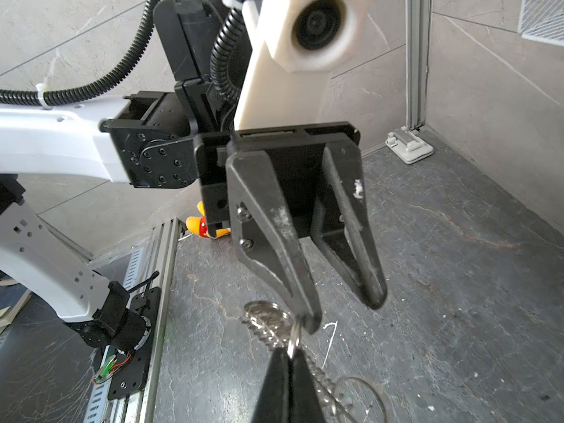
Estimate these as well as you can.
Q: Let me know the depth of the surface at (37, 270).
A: 34.9 cm
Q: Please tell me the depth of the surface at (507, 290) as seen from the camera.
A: 36.5 cm
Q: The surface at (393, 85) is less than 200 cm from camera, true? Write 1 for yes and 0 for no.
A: 1
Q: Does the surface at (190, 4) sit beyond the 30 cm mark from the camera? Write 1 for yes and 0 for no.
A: 0
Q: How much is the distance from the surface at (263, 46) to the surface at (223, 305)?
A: 49.2 cm
